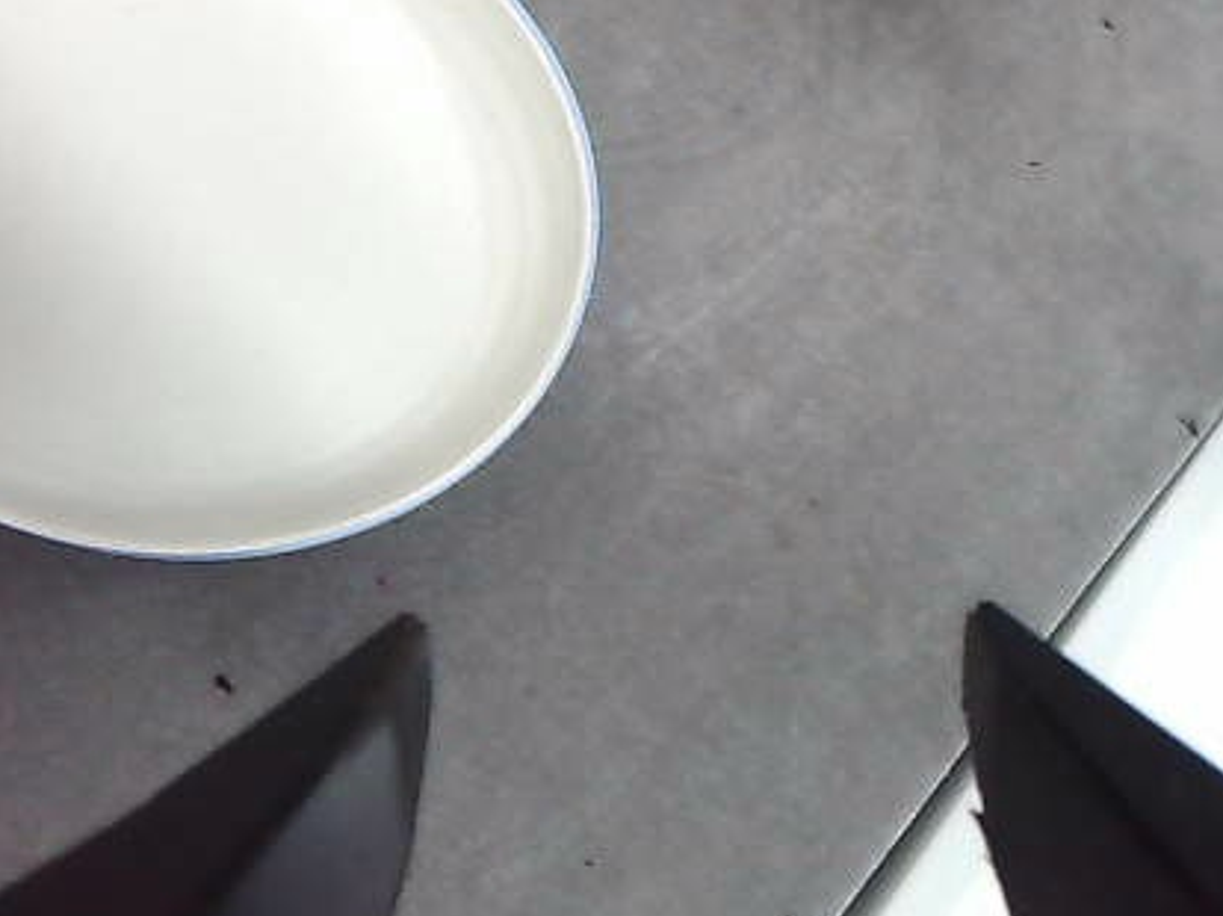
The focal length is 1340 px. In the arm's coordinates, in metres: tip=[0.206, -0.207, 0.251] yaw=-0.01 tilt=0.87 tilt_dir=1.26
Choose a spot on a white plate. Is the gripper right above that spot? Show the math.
White plate: at (152, 181)
Going straight down, the gripper lands at: (382, 864)
Error right in the picture: about -0.078 m
Error up in the picture: about 0.157 m
Picture right, in the arm's axes = (cos(yaw), sin(yaw)) = (cos(-0.01), sin(-0.01)) = (1.000, -0.010)
Picture up, in the arm's axes = (-sin(yaw), cos(yaw)) = (0.010, 1.000)
Move = error right * picture right + error up * picture up = -0.078 * (1.000, -0.010) + 0.157 * (0.010, 1.000) = (-0.076, 0.158) m
Target = tip + move = (0.206, -0.207) + (-0.076, 0.158) = (0.130, -0.049) m
Distance to move = sqrt((-0.076)^2 + 0.158^2) = 0.175 m
Lined up (within 0.02 m)? 0.175 >= 0.02, so no
